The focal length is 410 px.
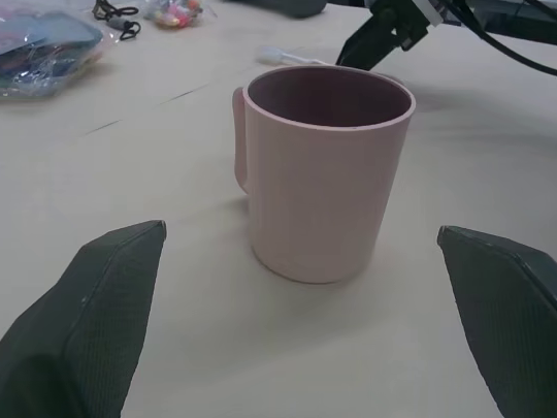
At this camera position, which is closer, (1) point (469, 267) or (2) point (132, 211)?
(1) point (469, 267)

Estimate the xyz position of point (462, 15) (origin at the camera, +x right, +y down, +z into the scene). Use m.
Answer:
(0.166, -0.174, 0.366)

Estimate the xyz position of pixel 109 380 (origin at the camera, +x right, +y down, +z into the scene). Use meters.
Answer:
(-0.028, 0.029, 0.068)

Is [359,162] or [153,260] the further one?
[359,162]

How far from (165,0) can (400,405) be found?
24.73 inches

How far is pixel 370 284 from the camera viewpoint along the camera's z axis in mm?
212

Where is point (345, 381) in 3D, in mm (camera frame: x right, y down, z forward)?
(28, 72, 169)

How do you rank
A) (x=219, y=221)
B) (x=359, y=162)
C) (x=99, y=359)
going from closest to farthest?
(x=99, y=359), (x=359, y=162), (x=219, y=221)

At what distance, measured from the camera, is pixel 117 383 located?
2.76 inches

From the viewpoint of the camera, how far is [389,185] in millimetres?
195

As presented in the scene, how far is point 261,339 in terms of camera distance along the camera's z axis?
184mm

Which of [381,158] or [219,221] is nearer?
[381,158]

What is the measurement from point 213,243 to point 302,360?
8.8 centimetres

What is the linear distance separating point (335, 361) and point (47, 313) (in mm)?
140

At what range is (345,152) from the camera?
165 mm

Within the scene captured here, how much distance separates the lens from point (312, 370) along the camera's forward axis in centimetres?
17.3

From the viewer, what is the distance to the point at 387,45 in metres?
0.379

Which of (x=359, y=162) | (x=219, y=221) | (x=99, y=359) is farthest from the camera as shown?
(x=219, y=221)

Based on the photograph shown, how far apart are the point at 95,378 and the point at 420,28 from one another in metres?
0.391

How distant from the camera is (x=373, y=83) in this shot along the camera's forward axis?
207 millimetres

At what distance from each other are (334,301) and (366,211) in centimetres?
4.9

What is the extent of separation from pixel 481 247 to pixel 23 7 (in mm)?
499

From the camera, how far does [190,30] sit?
0.607 metres
